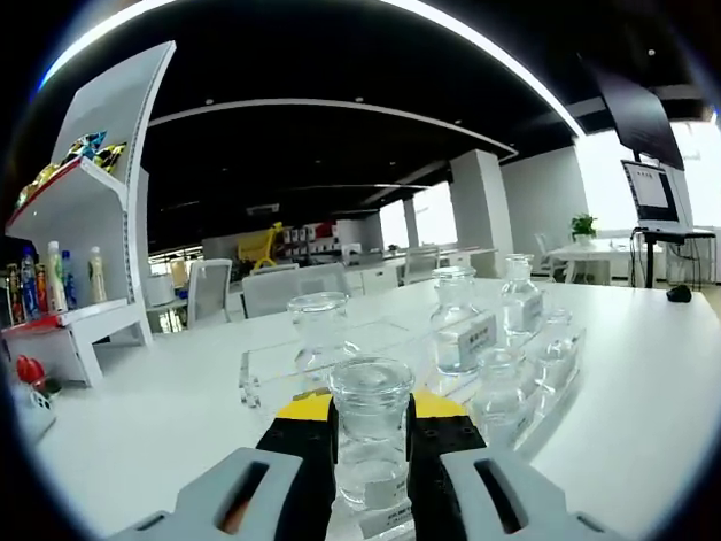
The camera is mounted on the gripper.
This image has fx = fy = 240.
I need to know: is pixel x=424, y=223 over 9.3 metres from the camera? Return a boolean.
False
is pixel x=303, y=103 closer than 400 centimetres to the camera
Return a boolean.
True
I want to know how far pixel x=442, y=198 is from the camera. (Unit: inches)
202.1 inches.
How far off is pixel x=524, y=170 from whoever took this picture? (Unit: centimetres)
392.4 centimetres.
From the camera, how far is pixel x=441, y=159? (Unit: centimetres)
427.3 centimetres.
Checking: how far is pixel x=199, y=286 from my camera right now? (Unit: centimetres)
102.4 centimetres.
